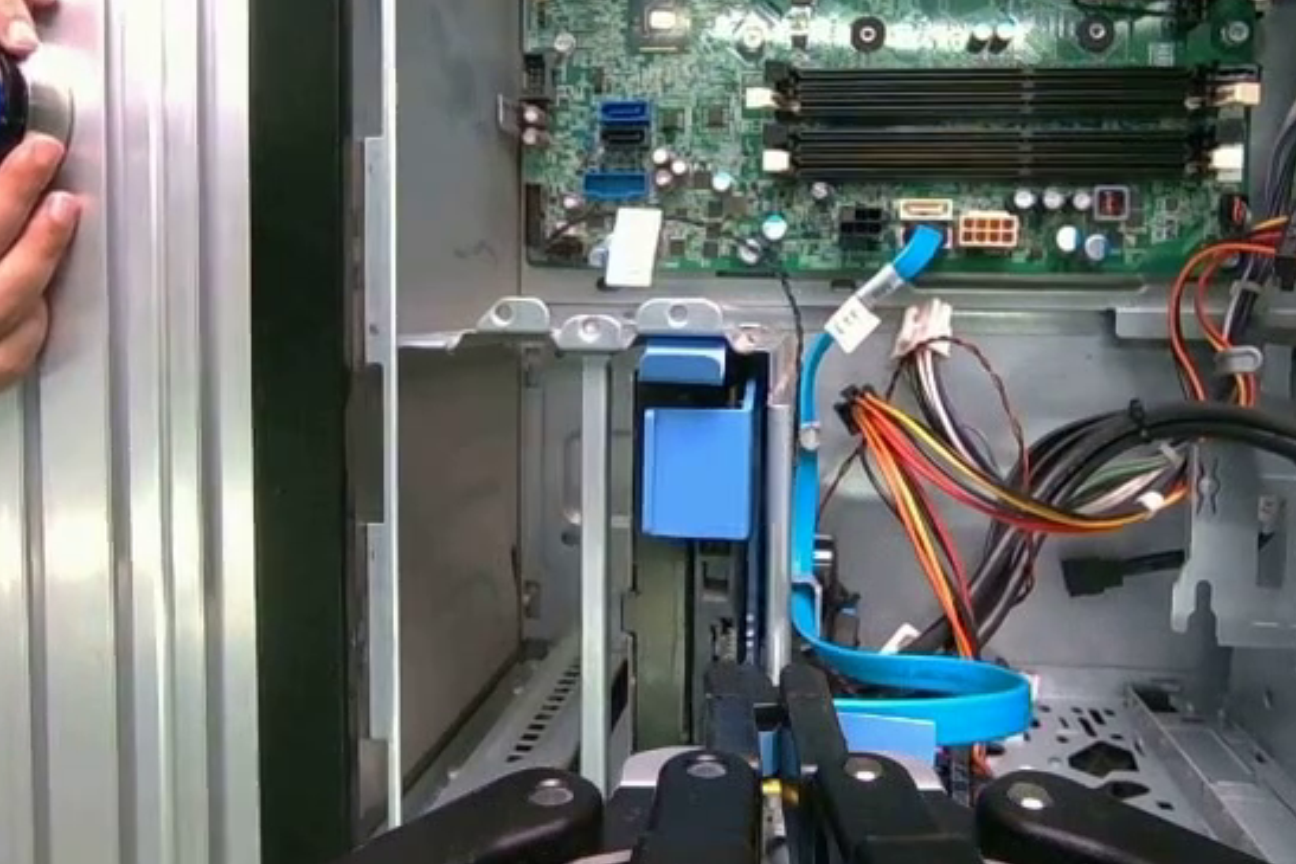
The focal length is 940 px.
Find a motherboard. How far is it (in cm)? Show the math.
Position in the image: (830, 20)
Edge pixels: (524, 22), (1256, 22)
Apparent size = 1256 − 524 = 732 px
Real size ≈ 24.6 cm
Depth = focal length × real size / apparent size = 940 × 24.6 / 732 = 31.6 cm
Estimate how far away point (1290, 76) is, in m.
0.31
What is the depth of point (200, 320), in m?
0.37
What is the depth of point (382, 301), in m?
0.18
